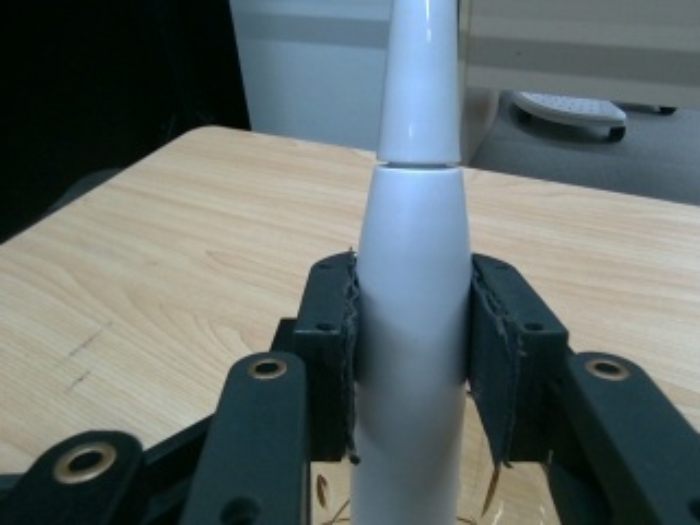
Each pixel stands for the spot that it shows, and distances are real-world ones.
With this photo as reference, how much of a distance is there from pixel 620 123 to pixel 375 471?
188.2 cm

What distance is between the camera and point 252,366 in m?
0.07

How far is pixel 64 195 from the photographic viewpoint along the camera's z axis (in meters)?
1.51

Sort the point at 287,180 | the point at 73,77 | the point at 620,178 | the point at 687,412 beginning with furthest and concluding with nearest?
the point at 620,178
the point at 73,77
the point at 287,180
the point at 687,412

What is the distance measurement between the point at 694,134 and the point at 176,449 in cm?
211.2

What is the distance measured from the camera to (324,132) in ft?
5.27

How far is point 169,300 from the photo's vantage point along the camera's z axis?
12.22 inches

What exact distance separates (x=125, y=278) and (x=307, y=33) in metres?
1.29

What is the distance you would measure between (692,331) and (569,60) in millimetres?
1136

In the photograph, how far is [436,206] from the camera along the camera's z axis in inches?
3.42

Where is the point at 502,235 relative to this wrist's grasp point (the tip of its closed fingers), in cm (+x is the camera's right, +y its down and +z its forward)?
(9.6, -2.6, 22.4)

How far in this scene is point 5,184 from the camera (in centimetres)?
132.3

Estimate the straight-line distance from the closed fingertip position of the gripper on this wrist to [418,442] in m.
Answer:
0.03

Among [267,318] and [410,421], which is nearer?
[410,421]

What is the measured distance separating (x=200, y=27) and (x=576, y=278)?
1.36 m

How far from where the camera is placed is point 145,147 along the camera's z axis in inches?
63.84

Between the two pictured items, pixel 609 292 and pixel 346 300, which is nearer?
pixel 346 300

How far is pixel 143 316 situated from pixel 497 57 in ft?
4.06

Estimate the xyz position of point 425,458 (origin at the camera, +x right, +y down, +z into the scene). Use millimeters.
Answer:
(15, 40, 96)

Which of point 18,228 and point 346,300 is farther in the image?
point 18,228

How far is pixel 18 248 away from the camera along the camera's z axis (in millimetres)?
374

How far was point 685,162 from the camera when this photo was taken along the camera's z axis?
153.0 centimetres

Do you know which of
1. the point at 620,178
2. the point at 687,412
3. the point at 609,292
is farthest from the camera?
the point at 620,178

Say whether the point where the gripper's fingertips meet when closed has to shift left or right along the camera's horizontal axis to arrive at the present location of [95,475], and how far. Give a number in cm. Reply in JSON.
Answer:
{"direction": "left", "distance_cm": 4.2}

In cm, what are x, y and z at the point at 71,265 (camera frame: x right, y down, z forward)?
(-20.1, 0.2, 35.0)

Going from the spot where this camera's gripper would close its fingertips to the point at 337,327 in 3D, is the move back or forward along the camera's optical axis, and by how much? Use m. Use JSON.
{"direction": "back", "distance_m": 0.036}

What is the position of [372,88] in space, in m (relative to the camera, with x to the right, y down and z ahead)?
(0.071, -0.526, 1.433)
